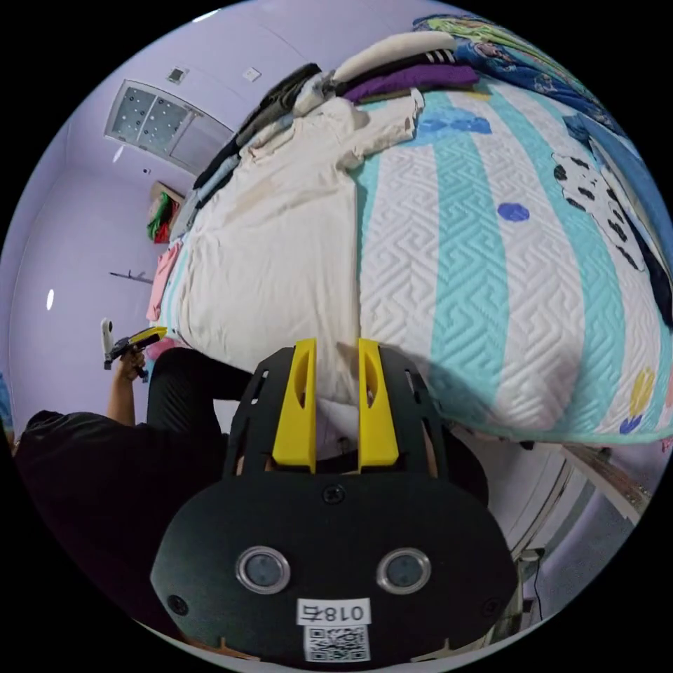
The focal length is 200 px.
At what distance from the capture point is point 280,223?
26.3 centimetres

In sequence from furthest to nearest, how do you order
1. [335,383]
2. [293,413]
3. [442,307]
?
[335,383]
[442,307]
[293,413]

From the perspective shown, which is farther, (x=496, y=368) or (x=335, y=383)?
(x=335, y=383)

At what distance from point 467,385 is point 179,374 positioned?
20.54 inches

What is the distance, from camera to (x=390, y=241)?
0.567 ft

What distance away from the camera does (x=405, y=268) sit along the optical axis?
163 mm

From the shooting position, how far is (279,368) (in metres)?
0.09

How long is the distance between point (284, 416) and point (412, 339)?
0.12 meters

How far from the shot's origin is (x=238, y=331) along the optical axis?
287 millimetres

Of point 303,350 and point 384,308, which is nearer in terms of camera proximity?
point 303,350

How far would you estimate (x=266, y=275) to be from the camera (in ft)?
0.84

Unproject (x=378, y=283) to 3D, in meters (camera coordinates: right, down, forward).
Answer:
(0.037, -0.054, 0.175)

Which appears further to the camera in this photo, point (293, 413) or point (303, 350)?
point (303, 350)

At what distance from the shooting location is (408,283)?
16.2cm

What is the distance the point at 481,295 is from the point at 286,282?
21.1 cm

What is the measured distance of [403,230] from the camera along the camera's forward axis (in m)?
0.17

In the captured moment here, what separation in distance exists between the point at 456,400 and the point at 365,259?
15.6 cm

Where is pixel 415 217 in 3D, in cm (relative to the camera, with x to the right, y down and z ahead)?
(7.6, -12.2, 16.3)

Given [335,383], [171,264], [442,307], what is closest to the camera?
[442,307]

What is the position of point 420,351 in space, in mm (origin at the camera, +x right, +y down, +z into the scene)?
(69, 8, 156)

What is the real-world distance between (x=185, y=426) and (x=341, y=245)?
1.418ft

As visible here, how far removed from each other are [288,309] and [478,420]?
232 mm

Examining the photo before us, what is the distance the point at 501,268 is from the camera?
12.0 cm
